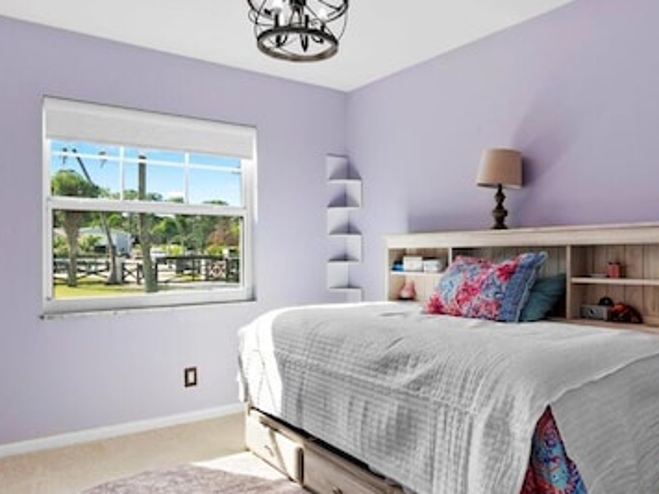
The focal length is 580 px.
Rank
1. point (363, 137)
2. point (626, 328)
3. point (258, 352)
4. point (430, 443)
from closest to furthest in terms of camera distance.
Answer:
point (430, 443), point (626, 328), point (258, 352), point (363, 137)

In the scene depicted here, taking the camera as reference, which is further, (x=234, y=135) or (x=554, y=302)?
(x=234, y=135)

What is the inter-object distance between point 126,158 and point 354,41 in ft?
5.34

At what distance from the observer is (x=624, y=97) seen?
2746mm

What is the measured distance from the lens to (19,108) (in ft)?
11.0

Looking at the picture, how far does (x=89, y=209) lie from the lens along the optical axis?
3668mm

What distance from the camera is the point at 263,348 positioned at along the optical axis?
2.95 meters

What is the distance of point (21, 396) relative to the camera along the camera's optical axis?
131 inches

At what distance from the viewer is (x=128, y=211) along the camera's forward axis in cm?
380

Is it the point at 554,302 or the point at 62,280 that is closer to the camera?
the point at 554,302

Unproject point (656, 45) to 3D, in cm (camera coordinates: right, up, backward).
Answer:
(152, 93, -262)

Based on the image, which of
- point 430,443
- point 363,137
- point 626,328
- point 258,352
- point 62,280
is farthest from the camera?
point 363,137

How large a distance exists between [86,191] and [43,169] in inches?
11.5

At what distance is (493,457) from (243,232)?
9.64ft

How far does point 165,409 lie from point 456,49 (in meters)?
3.00

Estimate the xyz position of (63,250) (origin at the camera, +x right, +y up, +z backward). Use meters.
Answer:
(-1.61, -0.03, -3.60)

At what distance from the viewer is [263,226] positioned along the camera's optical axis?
424 cm

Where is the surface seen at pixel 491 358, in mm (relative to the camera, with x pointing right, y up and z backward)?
(518, -355, -1809)

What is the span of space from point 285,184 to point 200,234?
730 mm

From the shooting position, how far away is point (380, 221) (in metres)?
4.35

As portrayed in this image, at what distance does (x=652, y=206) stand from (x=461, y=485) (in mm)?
1678

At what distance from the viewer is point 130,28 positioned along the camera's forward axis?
3.46 metres

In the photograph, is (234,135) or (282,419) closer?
(282,419)
